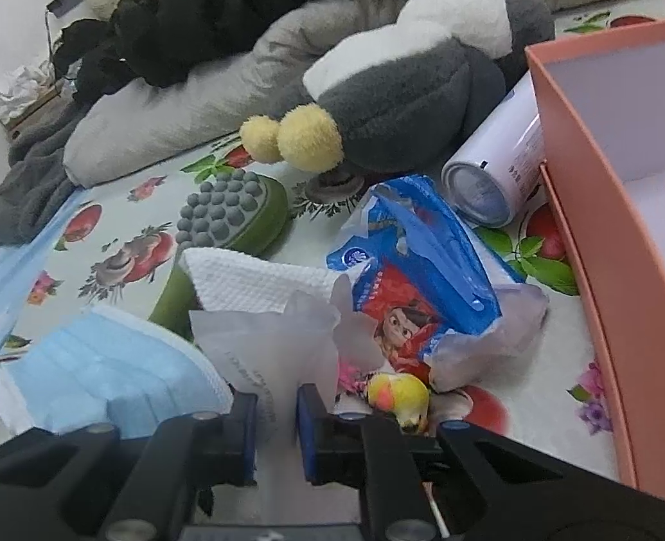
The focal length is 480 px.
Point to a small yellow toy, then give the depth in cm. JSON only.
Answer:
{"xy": [397, 395], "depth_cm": 24.1}

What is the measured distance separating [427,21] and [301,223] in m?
0.213

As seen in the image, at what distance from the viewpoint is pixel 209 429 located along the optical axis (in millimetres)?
102

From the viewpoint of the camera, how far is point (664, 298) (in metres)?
0.123

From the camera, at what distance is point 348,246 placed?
33.7cm

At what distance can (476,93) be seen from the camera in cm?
35.2

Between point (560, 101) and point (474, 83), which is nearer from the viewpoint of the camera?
point (560, 101)

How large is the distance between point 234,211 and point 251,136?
0.076 meters

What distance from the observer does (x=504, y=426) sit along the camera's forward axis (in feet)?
0.768

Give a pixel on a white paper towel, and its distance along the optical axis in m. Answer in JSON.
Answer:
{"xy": [259, 282], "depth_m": 0.279}

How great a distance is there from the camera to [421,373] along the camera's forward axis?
0.853 ft

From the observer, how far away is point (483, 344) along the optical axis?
0.234 m

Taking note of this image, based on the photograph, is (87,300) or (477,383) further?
(87,300)

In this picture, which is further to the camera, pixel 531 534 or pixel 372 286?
pixel 372 286

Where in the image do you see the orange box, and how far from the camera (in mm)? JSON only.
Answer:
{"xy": [606, 244], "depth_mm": 187}

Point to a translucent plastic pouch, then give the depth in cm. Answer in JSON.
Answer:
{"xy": [265, 347], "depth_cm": 15.6}

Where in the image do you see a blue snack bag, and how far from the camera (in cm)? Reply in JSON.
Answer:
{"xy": [419, 276], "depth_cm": 28.2}

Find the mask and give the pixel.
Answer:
(111, 375)

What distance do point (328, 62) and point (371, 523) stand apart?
0.375m

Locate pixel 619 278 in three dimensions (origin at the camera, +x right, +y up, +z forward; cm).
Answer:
(12.1, -0.2, 17.4)

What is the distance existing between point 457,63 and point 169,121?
41.2 centimetres

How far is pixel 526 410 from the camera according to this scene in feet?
0.771

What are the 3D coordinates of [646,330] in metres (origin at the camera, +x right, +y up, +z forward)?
(0.116, -0.020, 0.146)
